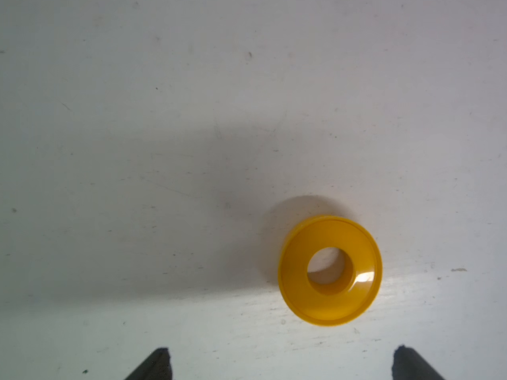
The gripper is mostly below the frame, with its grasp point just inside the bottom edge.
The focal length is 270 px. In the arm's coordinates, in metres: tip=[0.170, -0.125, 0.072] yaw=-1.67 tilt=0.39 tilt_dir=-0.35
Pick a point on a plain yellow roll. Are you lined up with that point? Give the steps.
Plain yellow roll: pixel (330, 270)
Spot straight below the gripper: (283, 305)
Error right in the picture ≈ 0.029 m
Error up in the picture ≈ 0.012 m
Picture right, in the arm's axes = (cos(yaw), sin(yaw)) = (cos(-1.67), sin(-1.67)) = (-0.099, -0.995)
Picture up, in the arm's axes = (-sin(yaw), cos(yaw)) = (0.995, -0.099)
Move = error right × picture right + error up × picture up = 0.029 × (-0.099, -0.995) + 0.012 × (0.995, -0.099) = (0.009, -0.030) m
Target = tip + move = (0.170, -0.125) + (0.009, -0.030) = (0.179, -0.155) m
Length of the move = √(0.009² + (-0.030)²) = 0.031 m
Lined up (within 0.02 m)? 0.031 ≥ 0.02, so no
